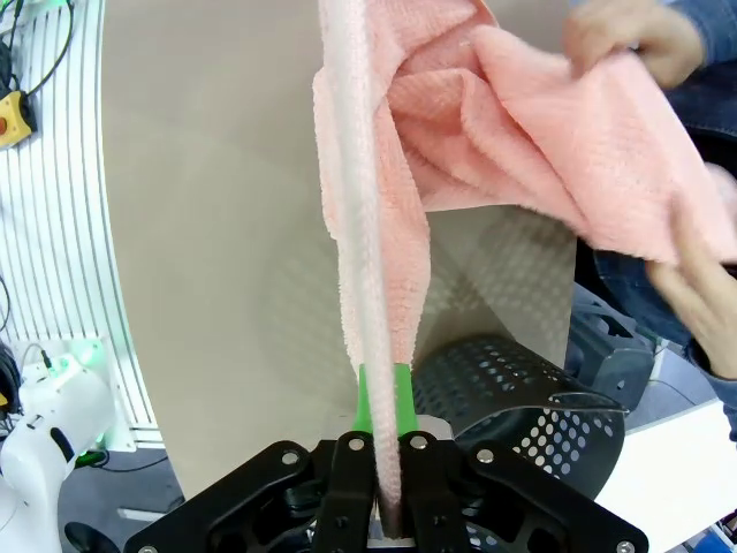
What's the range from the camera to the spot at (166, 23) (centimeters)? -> 38.2 cm
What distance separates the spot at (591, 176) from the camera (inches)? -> 10.1 in
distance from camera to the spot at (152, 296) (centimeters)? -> 47.3 cm
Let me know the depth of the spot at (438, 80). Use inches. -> 14.6 in
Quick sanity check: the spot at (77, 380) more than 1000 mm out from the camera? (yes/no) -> No
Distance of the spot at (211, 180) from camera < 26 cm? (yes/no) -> No
